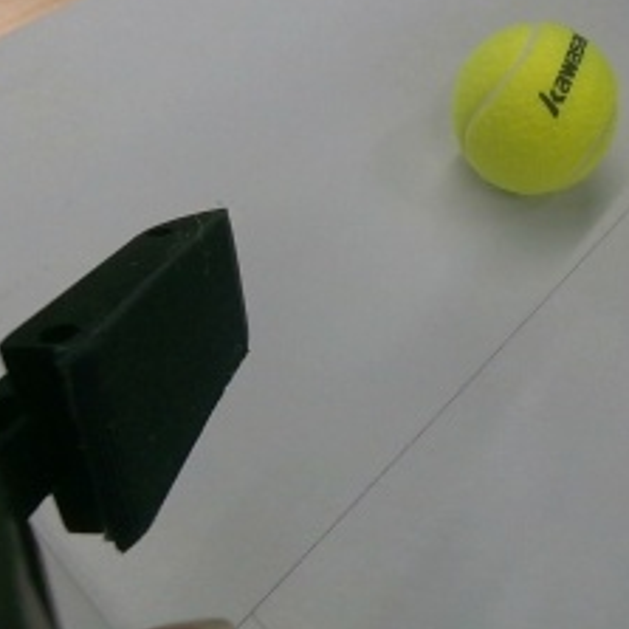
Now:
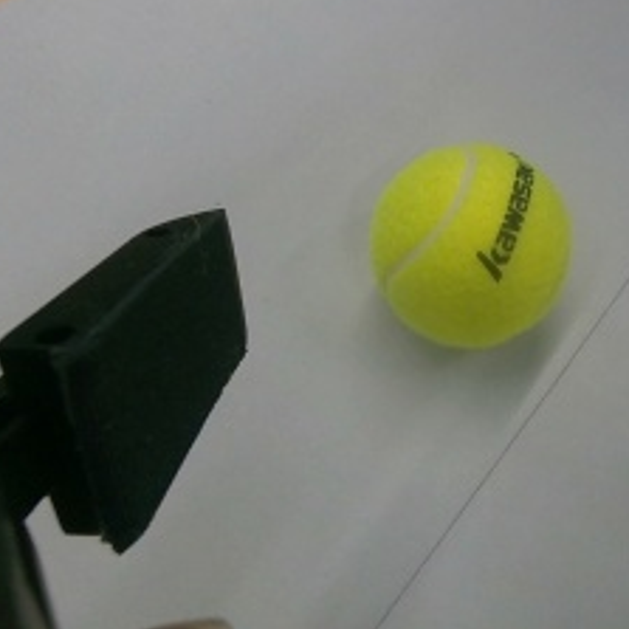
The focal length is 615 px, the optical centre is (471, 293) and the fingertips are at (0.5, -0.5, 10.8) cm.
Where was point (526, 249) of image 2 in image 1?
[579, 92]
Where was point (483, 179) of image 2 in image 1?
[545, 38]
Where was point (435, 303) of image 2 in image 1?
[504, 137]
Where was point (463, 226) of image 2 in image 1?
[528, 73]
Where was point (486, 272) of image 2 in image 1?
[546, 109]
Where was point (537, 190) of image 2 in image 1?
[590, 51]
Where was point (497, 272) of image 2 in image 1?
[555, 109]
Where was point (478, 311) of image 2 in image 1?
[539, 144]
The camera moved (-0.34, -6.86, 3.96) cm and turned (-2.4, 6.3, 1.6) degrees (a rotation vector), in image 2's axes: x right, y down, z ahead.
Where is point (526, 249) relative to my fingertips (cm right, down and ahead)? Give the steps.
Same point in image 1: (579, 92)
Lens distortion: small
Corrected for the turn = (579, 92) rotated by (2.4, -6.3, -1.6) degrees = (505, 64)
Shift in y = 64 − 249 = -185 px
Pixels from centre = 64 − 293 = -229 px
Depth = (focal length × move down − pixels from centre × move ahead) ÷ shift = (615 × (-6.86) − (-229) × 3.96) ÷ (-185) = (-4218.9 − (-906.84)) ÷ (-185) = -3312.06 ÷ (-185) = 17.9 cm
Right of the camera = (x − centre x) × depth ÷ focal length = (526 − 471) × 17.9 ÷ 615 = 1.6 cm
Down from the camera = (y − centre y) × depth ÷ focal length = (249 − 293) × 17.9 ÷ 615 = -1.3 cm
Offset = (right, down, depth) − fingertips = (1.6, -1.3, 17.9) − (0.5, -0.5, 10.8) = (1.1, -0.8, 7.1) cm
Between the fingers? no
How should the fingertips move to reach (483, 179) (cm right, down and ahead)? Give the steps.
Same point in image 1: (545, 38)
Lens distortion: small
Corrected for the turn = (545, 38) rotated by (2.4, -6.3, -1.6) degrees = (470, 8)
Shift in y = 8 − 179 = -171 px
Pixels from centre = 8 − 293 = -285 px
Depth = (focal length × move down − pixels from centre × move ahead) ÷ shift = (615 × (-6.86) − (-285) × 3.96) ÷ (-171) = (-4218.9 − (-1128.6)) ÷ (-171) = -3090.3 ÷ (-171) = 18.1 cm
Right of the camera = (x − centre x) × depth ÷ focal length = (483 − 471) × 18.1 ÷ 615 = 0.4 cm
Down from the camera = (y − centre y) × depth ÷ focal length = (179 − 293) × 18.1 ÷ 615 = -3.4 cm
Offset = (right, down, depth) − fingertips = (0.4, -3.4, 18.1) − (0.5, -0.5, 10.8) = (-0.1, -2.9, 7.3) cm
Between the fingers? no
